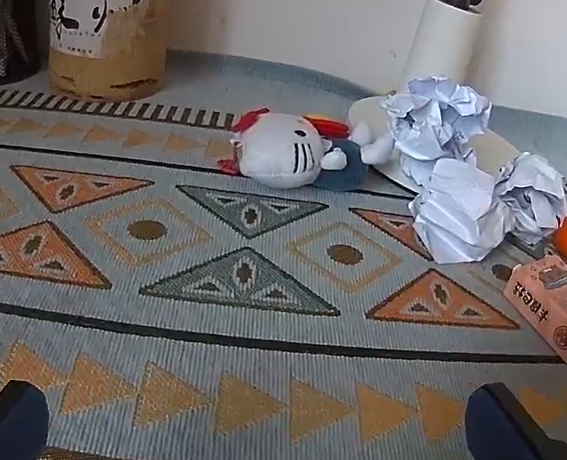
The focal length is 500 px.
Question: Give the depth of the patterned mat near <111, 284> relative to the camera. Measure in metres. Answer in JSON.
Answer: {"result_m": 0.21}

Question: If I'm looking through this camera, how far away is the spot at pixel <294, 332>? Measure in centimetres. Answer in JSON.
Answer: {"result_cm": 21}

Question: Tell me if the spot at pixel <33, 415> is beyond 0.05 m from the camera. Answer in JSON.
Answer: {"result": true}

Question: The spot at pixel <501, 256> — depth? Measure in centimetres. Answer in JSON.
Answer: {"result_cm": 29}

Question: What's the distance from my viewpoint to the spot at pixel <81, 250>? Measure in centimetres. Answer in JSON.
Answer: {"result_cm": 22}

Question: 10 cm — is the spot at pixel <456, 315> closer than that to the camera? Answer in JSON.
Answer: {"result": false}

